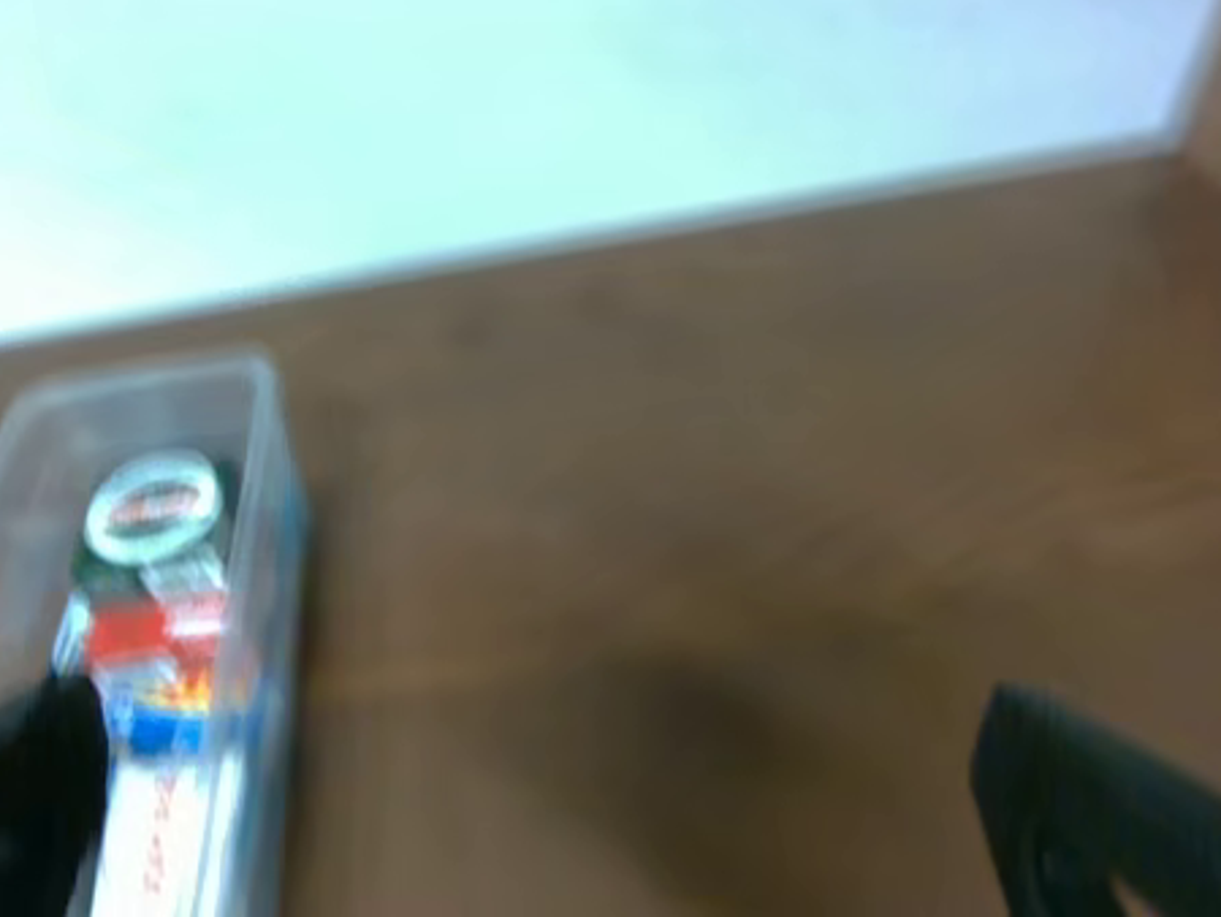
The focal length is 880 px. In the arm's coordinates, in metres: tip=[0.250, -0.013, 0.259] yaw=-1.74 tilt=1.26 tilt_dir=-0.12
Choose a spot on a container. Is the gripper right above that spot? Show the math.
Container: at (90, 419)
Where the gripper would land: below the image
Offset right in the image ~ -0.244 m
Offset up in the image ~ 0.267 m
Image right, in the arm's axes = (cos(yaw), sin(yaw)) = (cos(-1.74), sin(-1.74)) = (-0.168, -0.986)
Image up, in the arm's axes = (-sin(yaw), cos(yaw)) = (0.986, -0.168)
Move = offset right * image right + offset up * image up = -0.244 * (-0.168, -0.986) + 0.267 * (0.986, -0.168) = (0.304, 0.196) m
New position = tip + move = (0.250, -0.013) + (0.304, 0.196) = (0.554, 0.183) m
Distance to move = sqrt(0.304**2 + 0.196**2) = 0.362 m
Lined up (within 0.02 m)? 0.362 >= 0.02, so no
